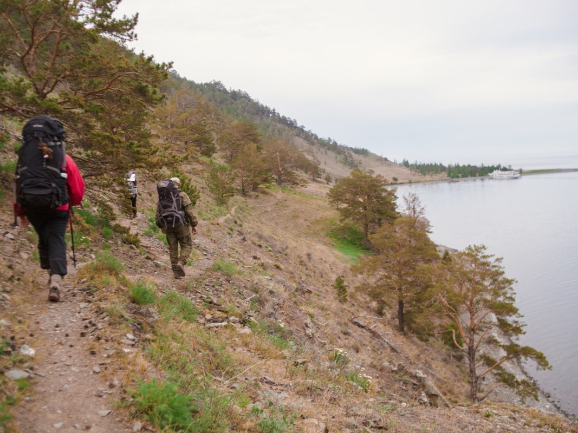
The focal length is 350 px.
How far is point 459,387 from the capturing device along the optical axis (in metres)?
20.4

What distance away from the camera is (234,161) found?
4495 centimetres

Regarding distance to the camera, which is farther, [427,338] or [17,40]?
[427,338]

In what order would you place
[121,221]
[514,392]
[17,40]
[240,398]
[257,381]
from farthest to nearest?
[514,392]
[121,221]
[17,40]
[257,381]
[240,398]

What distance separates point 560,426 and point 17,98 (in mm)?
17237

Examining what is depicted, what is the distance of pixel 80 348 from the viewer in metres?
4.05

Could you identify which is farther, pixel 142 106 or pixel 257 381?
pixel 142 106

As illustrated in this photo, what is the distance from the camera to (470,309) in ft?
64.7

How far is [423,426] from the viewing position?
6.77 m

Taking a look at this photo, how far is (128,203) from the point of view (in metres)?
8.72

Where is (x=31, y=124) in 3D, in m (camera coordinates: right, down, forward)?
(-3.17, -1.14, 4.26)

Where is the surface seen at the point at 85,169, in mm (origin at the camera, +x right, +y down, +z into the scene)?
(-4917, -1145, 8405)

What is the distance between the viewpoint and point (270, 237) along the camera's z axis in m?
27.7

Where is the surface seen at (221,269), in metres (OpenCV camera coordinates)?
(-1.87, 1.48, 9.77)

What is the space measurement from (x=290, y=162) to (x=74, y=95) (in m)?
58.0

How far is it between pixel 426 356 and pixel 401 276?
5188 mm

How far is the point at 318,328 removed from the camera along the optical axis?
11.8 meters

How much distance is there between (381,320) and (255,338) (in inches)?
780

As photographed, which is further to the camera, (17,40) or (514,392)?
(514,392)

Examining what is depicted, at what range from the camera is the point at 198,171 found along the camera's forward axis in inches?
1214

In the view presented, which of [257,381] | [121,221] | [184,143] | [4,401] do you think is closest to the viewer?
[4,401]

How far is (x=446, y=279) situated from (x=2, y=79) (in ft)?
70.2

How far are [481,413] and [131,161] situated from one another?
11.2 m
